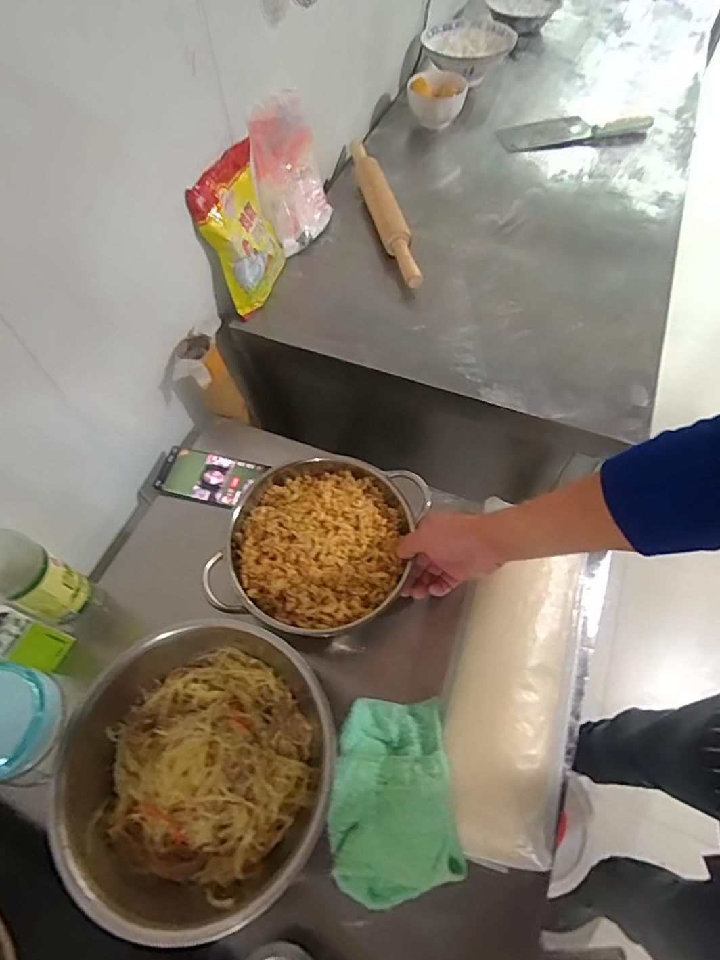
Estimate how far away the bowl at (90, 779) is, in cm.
48.5
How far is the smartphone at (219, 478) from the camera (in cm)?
71.3
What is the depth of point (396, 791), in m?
0.484
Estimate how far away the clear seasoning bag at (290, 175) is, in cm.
78.6
